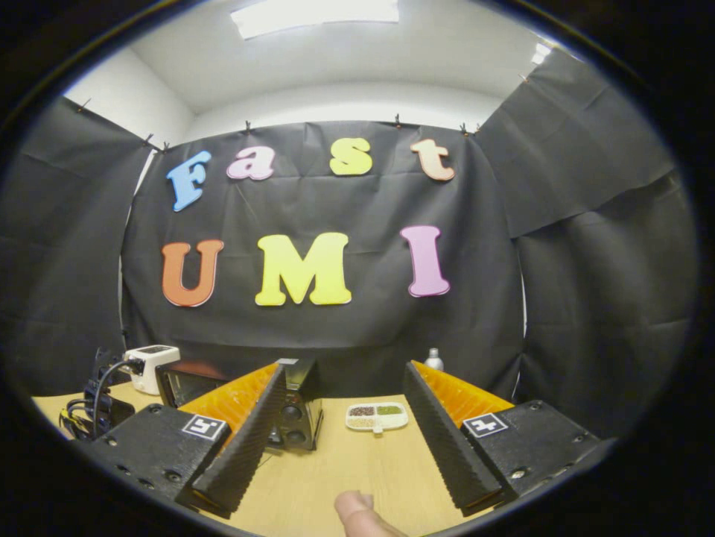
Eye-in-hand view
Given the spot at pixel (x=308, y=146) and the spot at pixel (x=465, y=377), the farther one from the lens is the spot at pixel (x=308, y=146).
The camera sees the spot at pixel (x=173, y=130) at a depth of 114.9 cm.
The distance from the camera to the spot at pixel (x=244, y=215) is 84.5 cm.
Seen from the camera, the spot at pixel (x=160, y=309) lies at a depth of 66.5 cm.
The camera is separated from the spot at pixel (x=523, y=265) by 80.6 cm.
